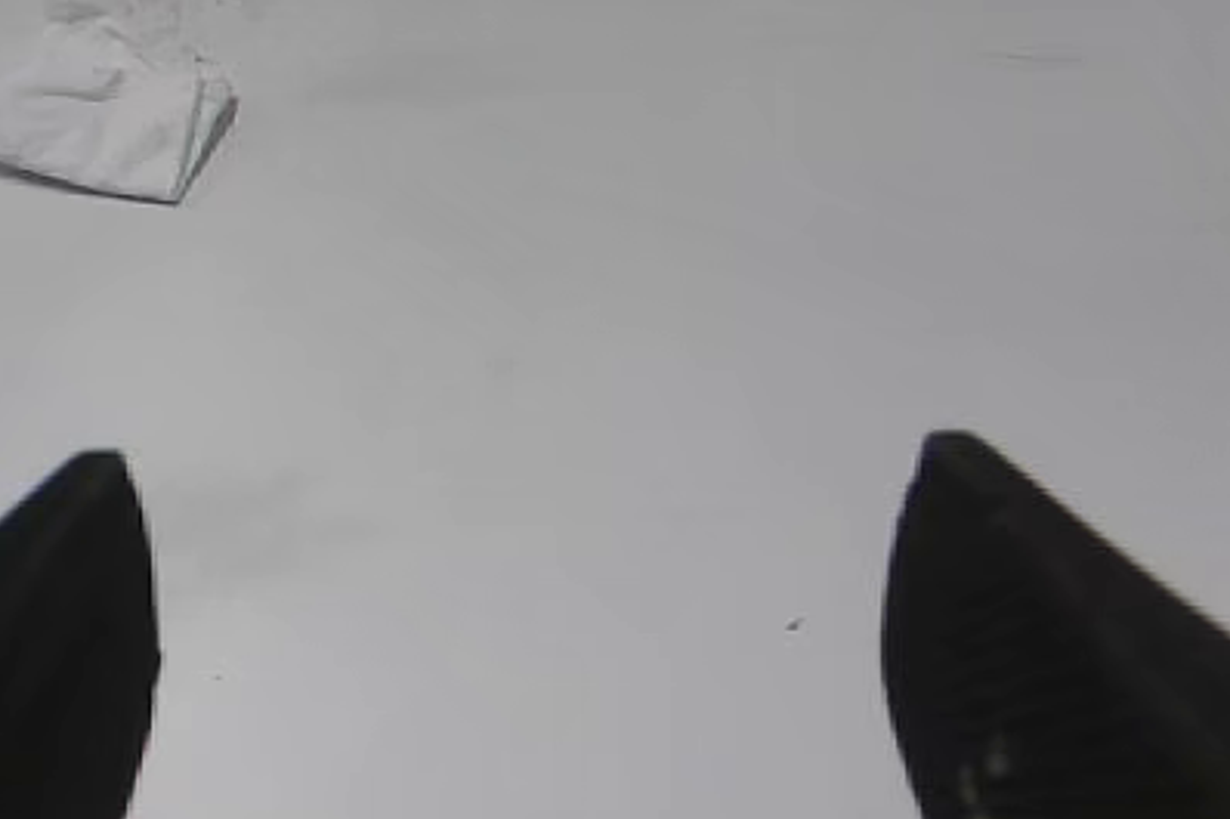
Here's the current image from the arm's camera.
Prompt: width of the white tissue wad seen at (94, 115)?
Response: 2.4 inches

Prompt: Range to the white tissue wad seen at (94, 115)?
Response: 16.7 inches

